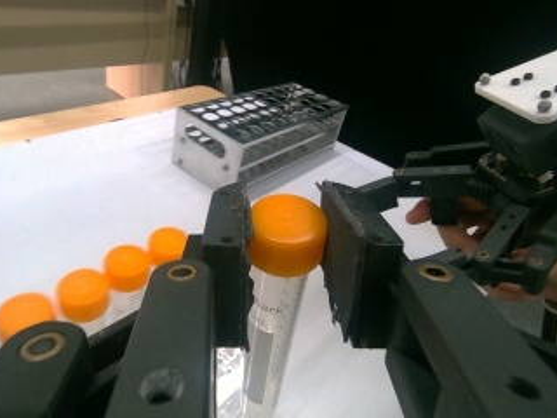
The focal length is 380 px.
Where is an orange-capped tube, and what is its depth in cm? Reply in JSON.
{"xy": [82, 289], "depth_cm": 15.5}
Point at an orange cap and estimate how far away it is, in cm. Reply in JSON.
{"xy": [289, 222], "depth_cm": 9.8}
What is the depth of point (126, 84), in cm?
220.0
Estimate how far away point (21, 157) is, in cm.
42.9
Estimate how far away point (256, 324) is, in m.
0.117
